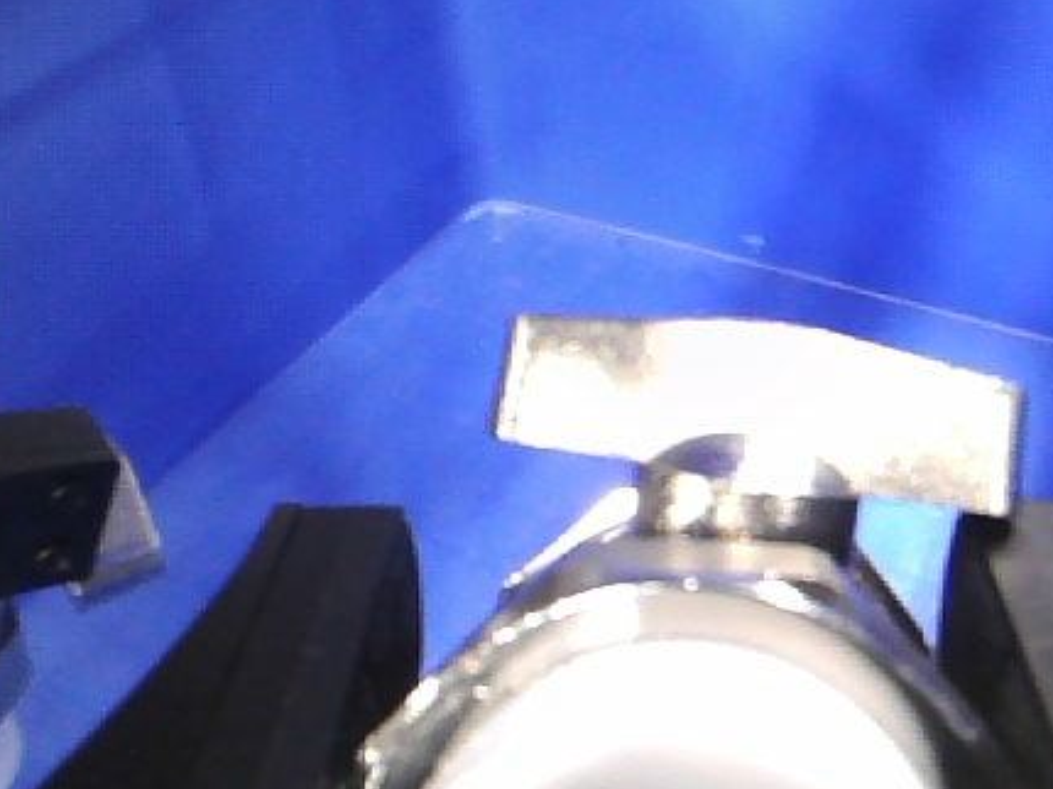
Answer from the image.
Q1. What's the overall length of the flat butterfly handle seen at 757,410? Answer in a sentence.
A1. The actual length of the flat butterfly handle seen at 757,410 is close to 4.7 centimeters.

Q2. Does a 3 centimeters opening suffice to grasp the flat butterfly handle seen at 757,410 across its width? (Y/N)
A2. Y

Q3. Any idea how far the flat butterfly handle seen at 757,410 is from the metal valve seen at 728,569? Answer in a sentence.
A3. A straight line from the flat butterfly handle seen at 757,410 to the metal valve seen at 728,569 would be 1.7 centimeters long.

